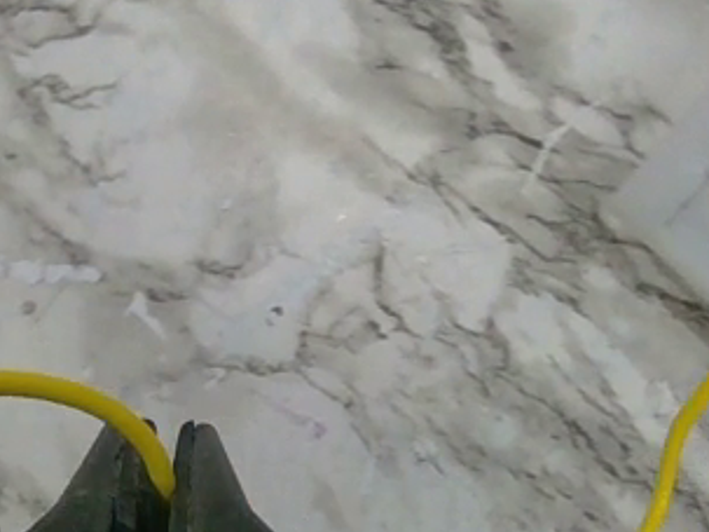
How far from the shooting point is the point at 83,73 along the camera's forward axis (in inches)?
13.57

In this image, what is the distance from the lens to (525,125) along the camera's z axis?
0.324 m

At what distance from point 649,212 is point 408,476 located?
100 millimetres

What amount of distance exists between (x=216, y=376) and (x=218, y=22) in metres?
0.119

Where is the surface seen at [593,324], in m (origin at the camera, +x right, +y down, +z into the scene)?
(0.068, 0.017, 0.308)

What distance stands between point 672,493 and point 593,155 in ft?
0.331

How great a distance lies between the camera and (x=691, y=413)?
0.973 ft

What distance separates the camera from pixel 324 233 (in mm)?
323

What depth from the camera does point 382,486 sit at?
30.4 centimetres

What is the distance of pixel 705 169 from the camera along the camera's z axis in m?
0.266

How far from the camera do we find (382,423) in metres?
0.308

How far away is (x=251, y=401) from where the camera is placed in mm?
314

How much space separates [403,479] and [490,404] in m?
0.034

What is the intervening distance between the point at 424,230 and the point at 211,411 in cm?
8.6

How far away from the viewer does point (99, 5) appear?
1.146 ft

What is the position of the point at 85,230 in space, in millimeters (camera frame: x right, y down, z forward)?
(-90, -12, 332)

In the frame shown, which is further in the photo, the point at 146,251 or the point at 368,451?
the point at 146,251

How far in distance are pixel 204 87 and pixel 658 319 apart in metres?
0.159

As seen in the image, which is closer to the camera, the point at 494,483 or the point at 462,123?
the point at 494,483

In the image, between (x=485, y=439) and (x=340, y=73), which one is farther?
(x=340, y=73)

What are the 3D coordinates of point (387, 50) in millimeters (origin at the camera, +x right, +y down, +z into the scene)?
(9, -69, 334)
